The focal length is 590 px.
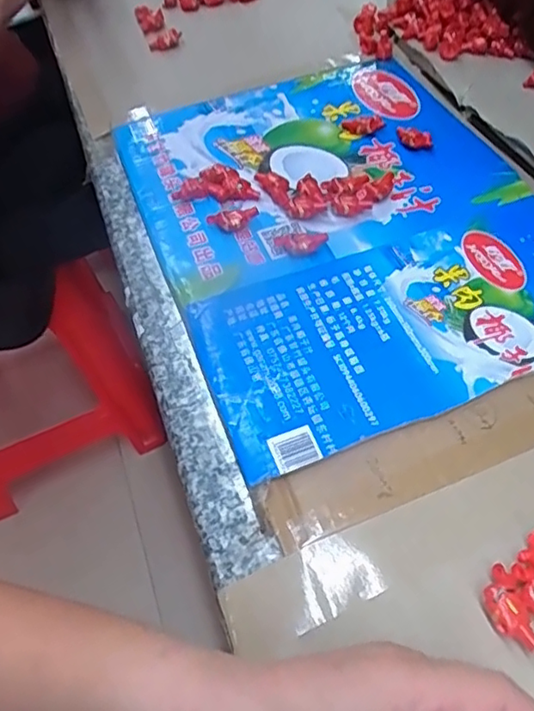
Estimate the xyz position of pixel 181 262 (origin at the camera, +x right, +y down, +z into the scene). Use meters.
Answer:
(-0.062, -0.068, 0.440)

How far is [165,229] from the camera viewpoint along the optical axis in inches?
18.39

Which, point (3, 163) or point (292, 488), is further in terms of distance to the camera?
point (3, 163)

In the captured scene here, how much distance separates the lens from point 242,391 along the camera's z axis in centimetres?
36.8

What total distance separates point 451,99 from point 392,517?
1.331 feet

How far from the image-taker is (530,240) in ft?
1.408

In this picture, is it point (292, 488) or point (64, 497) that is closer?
point (292, 488)

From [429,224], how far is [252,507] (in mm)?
255

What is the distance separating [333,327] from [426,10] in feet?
1.318

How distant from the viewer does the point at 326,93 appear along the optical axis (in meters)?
0.575

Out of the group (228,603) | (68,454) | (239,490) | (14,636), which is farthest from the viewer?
(68,454)

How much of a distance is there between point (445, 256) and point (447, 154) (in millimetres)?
122

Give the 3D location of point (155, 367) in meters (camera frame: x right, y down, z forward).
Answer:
(-0.073, 0.008, 0.401)

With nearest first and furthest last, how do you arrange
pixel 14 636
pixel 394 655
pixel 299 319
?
1. pixel 394 655
2. pixel 14 636
3. pixel 299 319

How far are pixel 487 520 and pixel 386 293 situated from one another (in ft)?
0.552

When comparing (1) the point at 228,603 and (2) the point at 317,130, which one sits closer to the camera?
(1) the point at 228,603

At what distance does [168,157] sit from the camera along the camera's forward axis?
20.93 inches

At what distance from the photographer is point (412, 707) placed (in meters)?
0.203

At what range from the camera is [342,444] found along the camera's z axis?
341mm

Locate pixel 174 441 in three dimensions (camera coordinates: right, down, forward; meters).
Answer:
(-0.055, 0.052, 0.365)

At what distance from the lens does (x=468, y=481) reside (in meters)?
0.324

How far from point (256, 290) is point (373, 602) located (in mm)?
220

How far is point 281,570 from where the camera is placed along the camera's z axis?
1.009 ft
